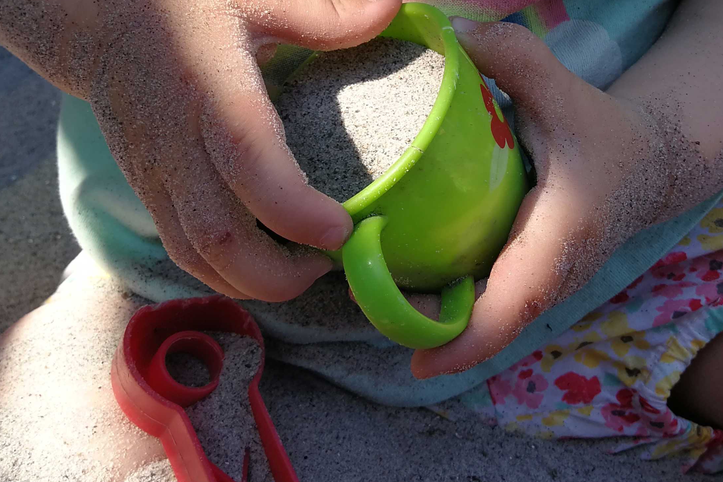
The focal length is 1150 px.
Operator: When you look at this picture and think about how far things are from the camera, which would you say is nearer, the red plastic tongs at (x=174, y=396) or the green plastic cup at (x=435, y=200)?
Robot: The green plastic cup, I think.
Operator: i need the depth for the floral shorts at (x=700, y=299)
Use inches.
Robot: 12.2 inches, roughly.
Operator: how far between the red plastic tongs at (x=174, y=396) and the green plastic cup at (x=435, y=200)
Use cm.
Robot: It's about 10.2 centimeters.
